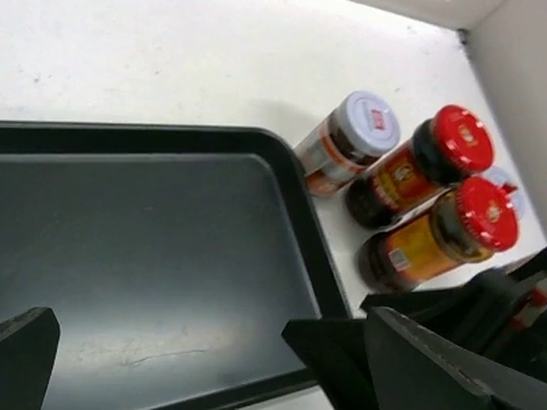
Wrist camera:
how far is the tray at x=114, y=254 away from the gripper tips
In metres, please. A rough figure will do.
~0.28 m
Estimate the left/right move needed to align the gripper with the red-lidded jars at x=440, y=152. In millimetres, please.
right 186 mm
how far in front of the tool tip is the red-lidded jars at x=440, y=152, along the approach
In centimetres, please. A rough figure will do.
~27 cm
